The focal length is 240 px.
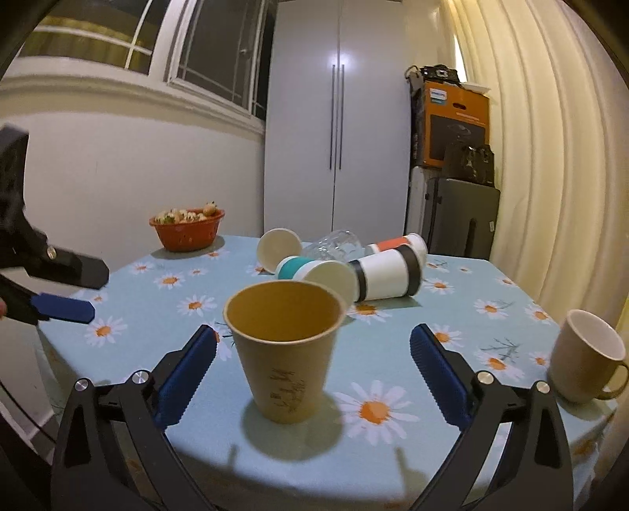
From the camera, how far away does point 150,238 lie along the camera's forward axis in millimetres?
738

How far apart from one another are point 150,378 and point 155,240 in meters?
0.89

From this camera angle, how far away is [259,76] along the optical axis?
133.2 cm

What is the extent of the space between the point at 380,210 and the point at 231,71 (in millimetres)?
1340

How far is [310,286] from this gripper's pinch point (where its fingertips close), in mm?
38

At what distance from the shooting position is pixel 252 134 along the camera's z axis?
1406 mm

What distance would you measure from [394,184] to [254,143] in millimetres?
986

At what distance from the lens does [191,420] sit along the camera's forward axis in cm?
13.2

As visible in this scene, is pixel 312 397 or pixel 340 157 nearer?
pixel 312 397

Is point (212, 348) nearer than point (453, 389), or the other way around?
point (453, 389)

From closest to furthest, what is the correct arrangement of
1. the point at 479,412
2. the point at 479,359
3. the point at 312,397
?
the point at 479,412, the point at 312,397, the point at 479,359

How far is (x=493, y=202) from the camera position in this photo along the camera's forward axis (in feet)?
3.09

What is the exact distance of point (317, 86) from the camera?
1357mm

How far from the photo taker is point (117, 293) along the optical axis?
28.9 cm

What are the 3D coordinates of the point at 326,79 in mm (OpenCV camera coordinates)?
(102, -1271, 1330)

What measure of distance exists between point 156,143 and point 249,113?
0.85 meters

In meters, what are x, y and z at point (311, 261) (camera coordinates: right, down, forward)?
(0.000, 0.000, 0.261)

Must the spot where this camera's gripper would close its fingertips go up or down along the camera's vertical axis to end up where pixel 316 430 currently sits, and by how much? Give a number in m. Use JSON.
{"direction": "down", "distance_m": 0.081}

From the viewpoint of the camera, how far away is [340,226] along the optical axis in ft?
5.48

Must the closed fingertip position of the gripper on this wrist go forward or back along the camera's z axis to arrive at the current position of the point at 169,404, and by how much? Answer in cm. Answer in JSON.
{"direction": "back", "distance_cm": 6.7}

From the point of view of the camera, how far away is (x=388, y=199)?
5.065 feet

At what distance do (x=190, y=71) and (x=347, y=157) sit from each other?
1117 millimetres

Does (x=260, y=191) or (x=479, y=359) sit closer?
(x=479, y=359)

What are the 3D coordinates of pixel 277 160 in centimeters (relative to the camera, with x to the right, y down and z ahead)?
(-23.8, -71.5, 158.8)

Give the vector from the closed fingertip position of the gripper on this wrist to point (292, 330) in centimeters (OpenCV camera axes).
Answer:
(-1.5, 1.3, 4.0)

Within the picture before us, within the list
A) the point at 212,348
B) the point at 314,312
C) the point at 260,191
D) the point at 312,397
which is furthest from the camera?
the point at 260,191

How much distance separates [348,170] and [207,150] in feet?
3.02
